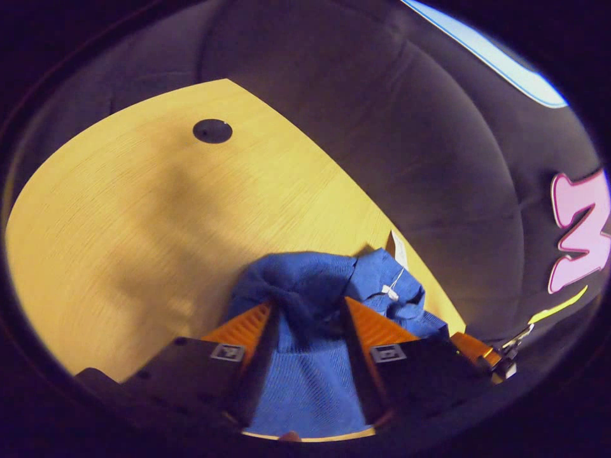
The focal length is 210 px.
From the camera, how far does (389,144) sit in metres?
0.273

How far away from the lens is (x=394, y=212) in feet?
1.209

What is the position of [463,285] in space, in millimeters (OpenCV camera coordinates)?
(413, 166, 394)

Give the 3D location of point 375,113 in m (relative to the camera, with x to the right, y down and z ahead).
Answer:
(0.104, -0.199, 0.249)

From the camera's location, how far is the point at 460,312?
19.03 inches

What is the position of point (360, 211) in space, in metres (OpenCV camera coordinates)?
(0.101, -0.037, 0.363)

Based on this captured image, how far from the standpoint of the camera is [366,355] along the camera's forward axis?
2.88 inches

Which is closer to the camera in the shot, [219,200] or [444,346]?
[444,346]

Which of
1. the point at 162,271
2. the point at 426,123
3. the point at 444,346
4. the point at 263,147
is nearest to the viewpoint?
the point at 444,346

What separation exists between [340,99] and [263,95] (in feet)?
0.472

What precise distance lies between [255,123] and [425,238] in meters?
0.414

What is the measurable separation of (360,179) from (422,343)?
0.336 meters

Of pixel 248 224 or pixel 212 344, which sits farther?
pixel 248 224

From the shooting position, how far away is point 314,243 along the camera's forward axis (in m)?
0.286

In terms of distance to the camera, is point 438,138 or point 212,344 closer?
point 212,344

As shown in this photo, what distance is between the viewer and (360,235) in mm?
343

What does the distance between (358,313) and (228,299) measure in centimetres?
14.0

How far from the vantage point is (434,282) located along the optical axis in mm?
435

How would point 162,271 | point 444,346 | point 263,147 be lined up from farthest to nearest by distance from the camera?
point 263,147
point 162,271
point 444,346

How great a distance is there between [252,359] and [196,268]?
15.1cm

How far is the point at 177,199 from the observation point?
20.3cm

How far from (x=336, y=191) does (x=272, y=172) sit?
0.391 ft

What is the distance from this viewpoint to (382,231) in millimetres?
378
